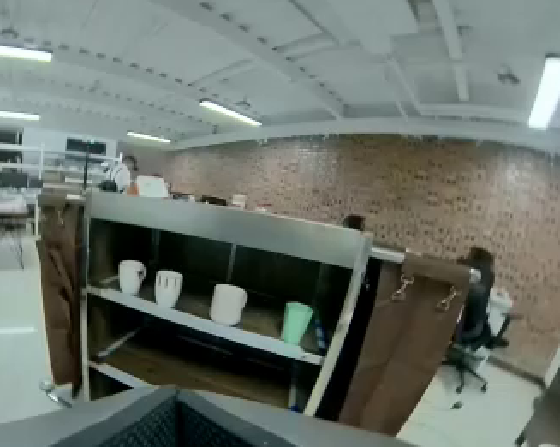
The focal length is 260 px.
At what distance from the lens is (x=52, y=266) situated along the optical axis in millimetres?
660

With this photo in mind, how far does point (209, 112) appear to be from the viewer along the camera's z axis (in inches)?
188.11

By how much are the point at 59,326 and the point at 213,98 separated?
429.9 centimetres

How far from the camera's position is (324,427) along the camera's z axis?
0.073m

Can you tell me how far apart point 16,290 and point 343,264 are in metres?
2.707

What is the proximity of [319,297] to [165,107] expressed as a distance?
4952 millimetres

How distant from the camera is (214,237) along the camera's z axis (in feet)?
1.924

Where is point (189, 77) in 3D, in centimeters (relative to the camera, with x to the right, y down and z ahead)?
(-119.1, -220.8, 350.2)

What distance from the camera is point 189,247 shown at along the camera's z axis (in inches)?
41.04

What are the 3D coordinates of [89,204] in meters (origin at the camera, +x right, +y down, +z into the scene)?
(-0.529, -0.072, 0.604)

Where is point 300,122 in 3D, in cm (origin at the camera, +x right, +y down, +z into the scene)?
(40.3, -172.5, 455.7)

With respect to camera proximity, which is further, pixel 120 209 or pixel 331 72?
pixel 331 72

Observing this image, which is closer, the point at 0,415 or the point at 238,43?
the point at 0,415

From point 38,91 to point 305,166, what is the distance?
474.0 centimetres

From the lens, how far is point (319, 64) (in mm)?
3044

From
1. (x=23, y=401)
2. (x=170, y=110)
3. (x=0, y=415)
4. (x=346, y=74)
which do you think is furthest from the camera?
(x=170, y=110)

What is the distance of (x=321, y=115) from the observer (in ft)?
14.612

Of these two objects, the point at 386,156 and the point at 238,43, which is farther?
the point at 386,156

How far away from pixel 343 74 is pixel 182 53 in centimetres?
197.3

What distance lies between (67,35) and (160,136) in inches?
126.68

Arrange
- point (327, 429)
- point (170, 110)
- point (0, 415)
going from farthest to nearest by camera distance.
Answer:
1. point (170, 110)
2. point (0, 415)
3. point (327, 429)

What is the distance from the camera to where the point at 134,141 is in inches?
195.05

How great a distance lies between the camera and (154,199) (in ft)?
1.938
